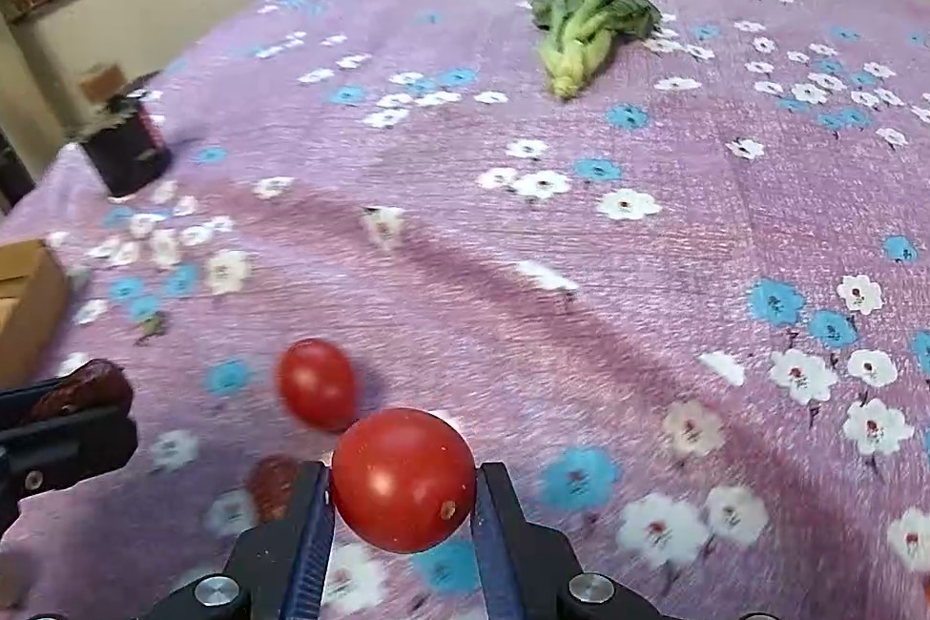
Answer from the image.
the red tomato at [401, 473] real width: 0.03 m
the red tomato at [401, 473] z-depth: 0.11 m
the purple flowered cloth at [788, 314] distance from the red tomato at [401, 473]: 0.17 m
